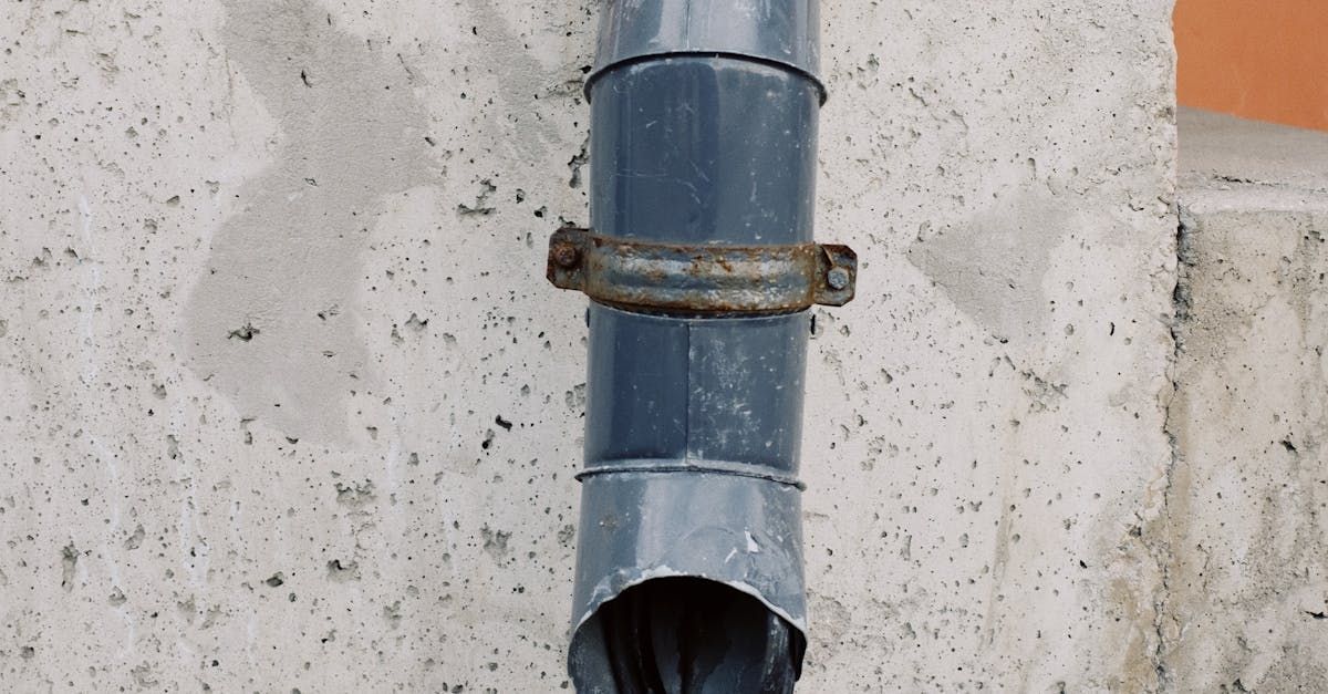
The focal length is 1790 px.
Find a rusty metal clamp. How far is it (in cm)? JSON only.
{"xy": [702, 276], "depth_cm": 86.7}
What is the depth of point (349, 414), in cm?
108.9
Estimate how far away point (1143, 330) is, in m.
1.157
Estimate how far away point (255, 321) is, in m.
1.079
